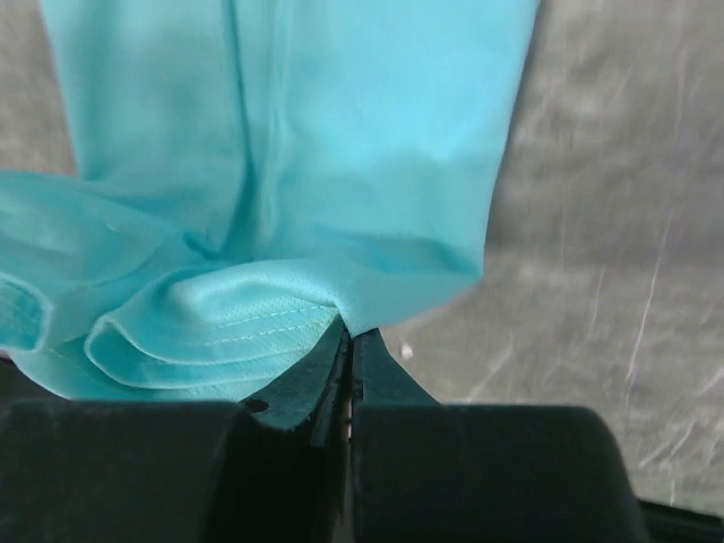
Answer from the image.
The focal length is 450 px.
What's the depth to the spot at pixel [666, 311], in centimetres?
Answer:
20.9
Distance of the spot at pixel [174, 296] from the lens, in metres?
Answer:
0.157
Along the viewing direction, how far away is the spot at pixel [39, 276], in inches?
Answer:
6.0
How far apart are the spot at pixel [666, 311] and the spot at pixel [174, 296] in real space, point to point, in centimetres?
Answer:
21.7
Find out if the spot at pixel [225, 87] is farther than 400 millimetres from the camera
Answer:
no
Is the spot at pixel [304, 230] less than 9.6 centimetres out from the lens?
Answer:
no
